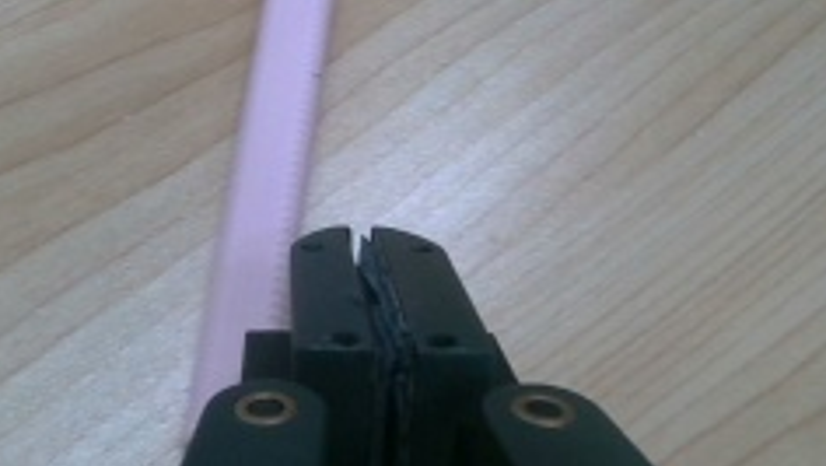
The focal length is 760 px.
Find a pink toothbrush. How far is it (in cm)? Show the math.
Location: (278, 120)
Edge pixels: (237, 150), (306, 162)
Span in the image = √((306 − 237)² + (162 − 150)²) = 70 px
True span ≈ 1.2 cm
Depth = focal length × true span / span in the image = 760 × 1.2 / 70 = 13.0 cm
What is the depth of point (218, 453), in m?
0.07
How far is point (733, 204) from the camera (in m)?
0.14
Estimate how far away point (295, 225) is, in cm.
12.7
